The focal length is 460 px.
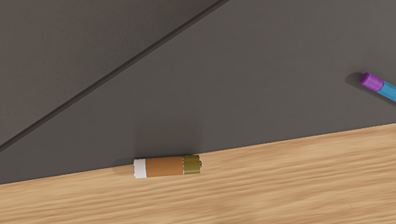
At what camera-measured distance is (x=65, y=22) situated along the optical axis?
3.382ft

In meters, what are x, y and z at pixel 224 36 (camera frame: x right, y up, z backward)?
(0.019, 0.054, -0.336)

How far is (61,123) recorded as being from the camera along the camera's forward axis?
1.115 feet

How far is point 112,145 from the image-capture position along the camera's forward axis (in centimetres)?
34.8

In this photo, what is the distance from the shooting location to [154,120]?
1.136 ft

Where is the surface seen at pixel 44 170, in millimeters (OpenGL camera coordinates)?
(-120, -45, -348)

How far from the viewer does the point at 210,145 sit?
0.356 metres

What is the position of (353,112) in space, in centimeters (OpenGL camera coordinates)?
(11.9, -0.1, -36.1)

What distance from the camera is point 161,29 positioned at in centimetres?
105.7

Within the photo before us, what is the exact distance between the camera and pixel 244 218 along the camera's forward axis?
0.374m

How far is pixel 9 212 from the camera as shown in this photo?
353mm

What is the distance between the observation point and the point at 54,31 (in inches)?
40.69
